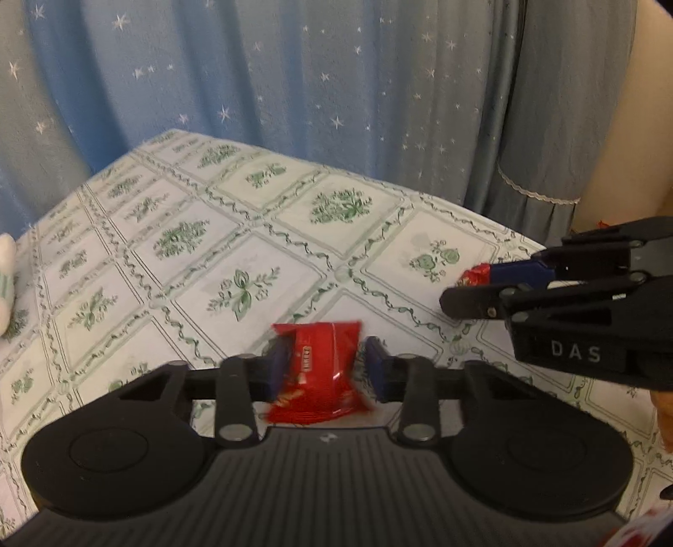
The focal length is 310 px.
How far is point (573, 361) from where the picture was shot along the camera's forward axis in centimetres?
8.2

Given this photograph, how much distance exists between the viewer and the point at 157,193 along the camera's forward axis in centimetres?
29.8

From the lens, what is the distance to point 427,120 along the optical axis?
0.895 meters

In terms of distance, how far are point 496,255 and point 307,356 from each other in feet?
0.529

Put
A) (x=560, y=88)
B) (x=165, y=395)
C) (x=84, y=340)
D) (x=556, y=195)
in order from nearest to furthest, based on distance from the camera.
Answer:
(x=165, y=395)
(x=84, y=340)
(x=560, y=88)
(x=556, y=195)

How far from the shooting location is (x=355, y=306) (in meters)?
0.191

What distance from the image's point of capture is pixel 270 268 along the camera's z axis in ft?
0.704

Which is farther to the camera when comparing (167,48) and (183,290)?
(167,48)

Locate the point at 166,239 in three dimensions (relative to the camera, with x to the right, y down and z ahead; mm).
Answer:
(-138, -23, 244)

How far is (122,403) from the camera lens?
61 mm

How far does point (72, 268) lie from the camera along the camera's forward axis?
233 mm

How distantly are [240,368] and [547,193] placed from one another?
3.675 feet

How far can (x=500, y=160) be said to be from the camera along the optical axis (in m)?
0.963

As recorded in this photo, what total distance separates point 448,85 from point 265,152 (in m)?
0.779

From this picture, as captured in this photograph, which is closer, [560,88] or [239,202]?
[239,202]

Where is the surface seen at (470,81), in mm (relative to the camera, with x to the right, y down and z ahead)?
(442, -572, 780)

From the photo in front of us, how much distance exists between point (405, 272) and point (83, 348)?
0.242 metres
